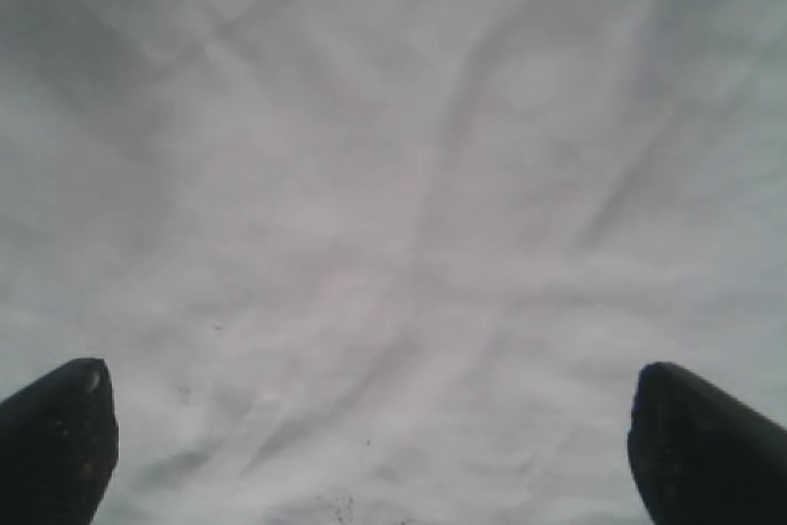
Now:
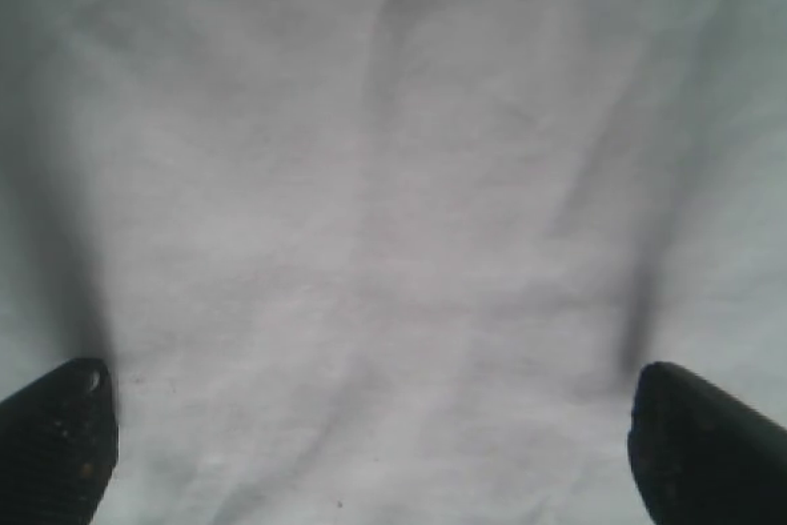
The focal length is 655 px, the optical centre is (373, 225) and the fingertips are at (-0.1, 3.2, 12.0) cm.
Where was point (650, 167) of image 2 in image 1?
[668, 198]
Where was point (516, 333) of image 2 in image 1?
[535, 320]
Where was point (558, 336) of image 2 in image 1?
[572, 326]
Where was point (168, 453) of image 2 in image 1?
[233, 388]
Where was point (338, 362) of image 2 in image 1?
[381, 328]
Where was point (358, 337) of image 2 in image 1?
[401, 311]
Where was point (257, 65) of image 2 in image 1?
[355, 86]
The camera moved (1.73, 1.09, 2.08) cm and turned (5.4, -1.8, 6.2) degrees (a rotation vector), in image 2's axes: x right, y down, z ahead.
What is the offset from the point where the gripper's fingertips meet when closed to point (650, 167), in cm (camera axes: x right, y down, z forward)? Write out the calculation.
In image 1: (668, 198)
Lens distortion: small
With the camera's turn undone = (668, 198) rotated by (-5.4, 1.8, -6.2) degrees = (691, 226)
Shift in y = 226 - 167 = 59 px
Pixels from centre = 226 - 225 = 1 px
Depth = (focal length * move down - pixels from centre * move ahead) / shift = (655 * 1.09 - 1 * 2.08) / 59 = (713.95 - 2.08) / 59 = 711.87 / 59 = 12.1 cm
Right of the camera = (x - centre x) * depth / focal length = (650 - 373) * 12.1 / 655 = 5.1 cm
Down from the camera = (y - centre y) * depth / focal length = (167 - 225) * 12.1 / 655 = -1.1 cm
Offset = (right, down, depth) - fingertips = (5.1, -1.1, 12.1) - (-0.1, 3.2, 12.0) = (5.2, -4.3, 0.1) cm
Between the fingers? no
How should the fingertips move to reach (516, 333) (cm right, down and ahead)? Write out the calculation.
In image 1: (535, 320)
Lens distortion: small
With the camera's turn undone = (535, 320) rotated by (-5.4, 1.8, -6.2) degrees = (573, 365)
Shift in x = 573 - 516 = 57 px
Pixels from centre = 573 - 373 = 200 px
Depth = (focal length * move right - pixels from centre * move ahead) / shift = (655 * 1.73 - 200 * 2.08) / 57 = (1133.15 - 416) / 57 = 717.15 / 57 = 12.6 cm
Right of the camera = (x - centre x) * depth / focal length = (516 - 373) * 12.6 / 655 = 2.8 cm
Down from the camera = (y - centre y) * depth / focal length = (333 - 225) * 12.6 / 655 = 2.1 cm
Offset = (right, down, depth) - fingertips = (2.8, 2.1, 12.6) - (-0.1, 3.2, 12.0) = (2.9, -1.1, 0.6) cm
Between the fingers? maybe
